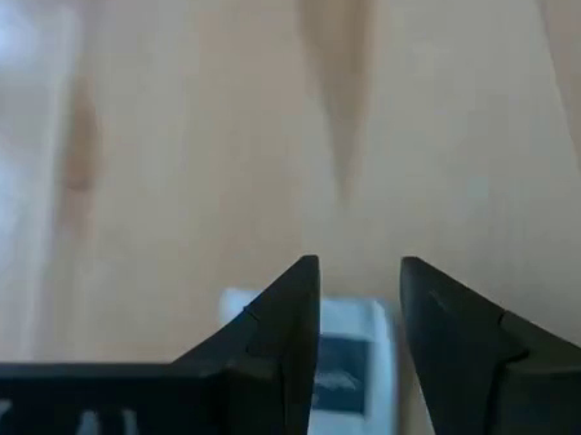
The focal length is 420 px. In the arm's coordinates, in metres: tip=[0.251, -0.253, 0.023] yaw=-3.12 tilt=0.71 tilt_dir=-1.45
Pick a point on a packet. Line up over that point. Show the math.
Packet: at (342, 356)
Where the gripper would land: (364, 293)
Gap right in the picture ≈ -0.006 m
Gap up in the picture ≈ -0.019 m
Picture right, in the arm's axes = (cos(yaw), sin(yaw)) = (cos(-3.12), sin(-3.12)) = (-1.000, -0.022)
Picture up, in the arm's axes = (-sin(yaw), cos(yaw)) = (0.022, -1.000)
Move = gap right × picture right + gap up × picture up = -0.006 × (-1.000, -0.022) + (-0.019) × (0.022, -1.000) = (0.006, 0.019) m
Goal = tip + move = (0.251, -0.253) + (0.006, 0.019) = (0.257, -0.234) m
Distance to move = √(0.006² + 0.019²) = 0.01992 m
Lined up before the move (within 0.02 m)? 0.01992 < 0.02, so yes
